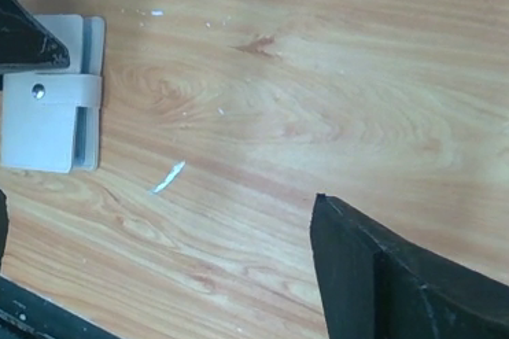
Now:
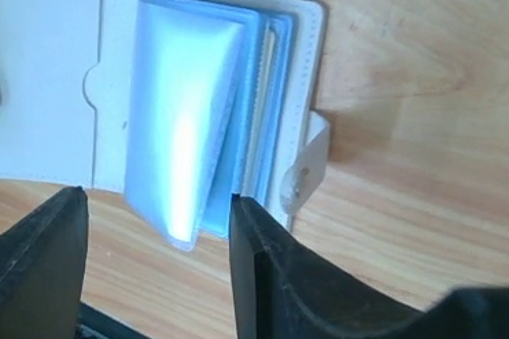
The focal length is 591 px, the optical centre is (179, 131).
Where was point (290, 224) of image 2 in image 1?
[224, 230]
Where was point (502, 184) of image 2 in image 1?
[359, 201]
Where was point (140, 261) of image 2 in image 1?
[108, 265]
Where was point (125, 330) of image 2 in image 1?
[86, 328]
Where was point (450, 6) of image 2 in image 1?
[333, 89]
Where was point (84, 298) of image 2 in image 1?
[53, 299]
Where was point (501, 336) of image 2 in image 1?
on the gripper
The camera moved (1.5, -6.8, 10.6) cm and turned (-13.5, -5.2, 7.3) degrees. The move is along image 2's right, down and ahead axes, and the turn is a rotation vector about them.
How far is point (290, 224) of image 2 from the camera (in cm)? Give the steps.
Same point in image 1: (224, 230)
Lens distortion: small
Without the rotation = (224, 230) rotated by (13.5, 5.2, -7.3) degrees = (281, 80)
Shift in y = 80 - 224 = -144 px
Pixels from centre = 80 - 131 = -51 px
Depth = (focal length · move down - pixels from centre · move ahead) / shift = (591 · (-6.8) - (-51) · 10.6) / (-144) = (-4018.8 - (-540.6)) / (-144) = -3478.2 / (-144) = 24.2 cm
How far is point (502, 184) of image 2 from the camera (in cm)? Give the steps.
Same point in image 1: (359, 201)
Lens distortion: small
Without the rotation = (359, 201) rotated by (13.5, 5.2, -7.3) degrees = (419, 33)
Shift in y = 33 - 184 = -151 px
Pixels from centre = 33 - 131 = -98 px
Depth = (focal length · move down - pixels from centre · move ahead) / shift = (591 · (-6.8) - (-98) · 10.6) / (-151) = (-4018.8 - (-1038.8)) / (-151) = -2980 / (-151) = 19.7 cm
